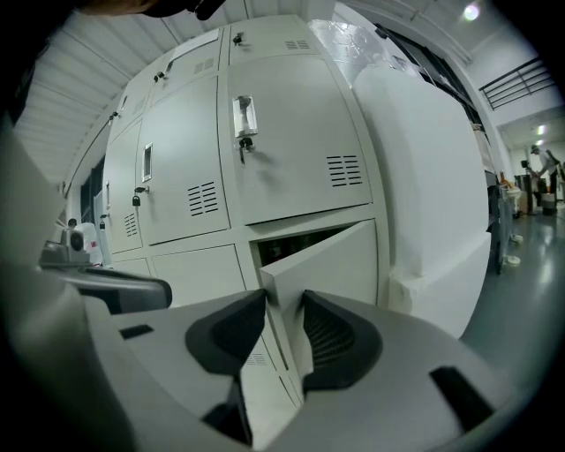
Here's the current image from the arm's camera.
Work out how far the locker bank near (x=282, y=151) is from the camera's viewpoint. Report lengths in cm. The camera is separated from the locker bank near (x=282, y=151) by 22.4 cm.
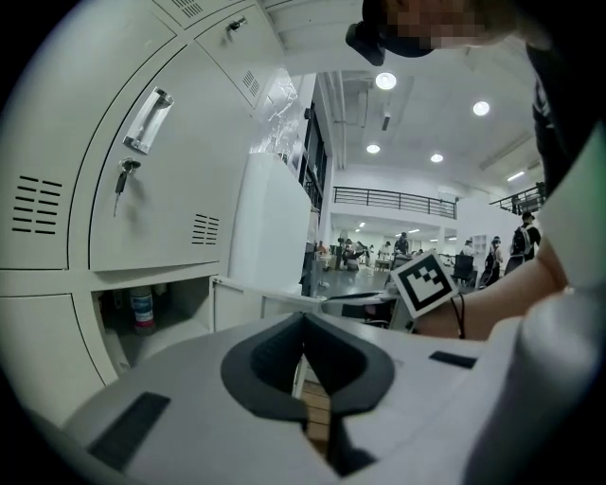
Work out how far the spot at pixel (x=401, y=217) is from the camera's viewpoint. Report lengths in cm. The camera is separated from the spot at pixel (x=401, y=217) by 525.6 cm.
